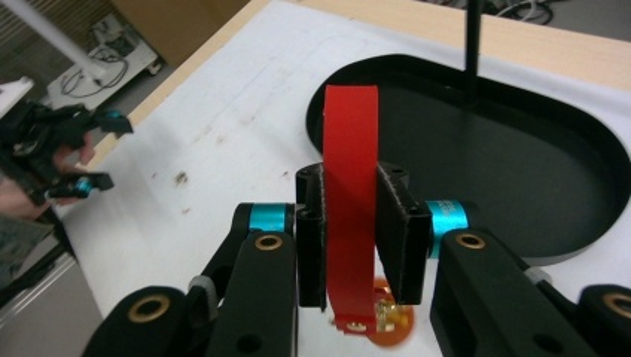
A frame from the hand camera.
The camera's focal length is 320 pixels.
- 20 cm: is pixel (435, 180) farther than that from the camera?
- Yes.
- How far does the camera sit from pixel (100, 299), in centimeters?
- About 38.1 cm.
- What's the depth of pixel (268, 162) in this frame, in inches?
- About 15.5 in.
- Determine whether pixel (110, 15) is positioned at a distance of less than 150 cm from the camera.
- No.
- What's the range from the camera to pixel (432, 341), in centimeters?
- About 24.7 cm.
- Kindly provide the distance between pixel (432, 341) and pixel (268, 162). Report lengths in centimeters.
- About 25.2 cm.
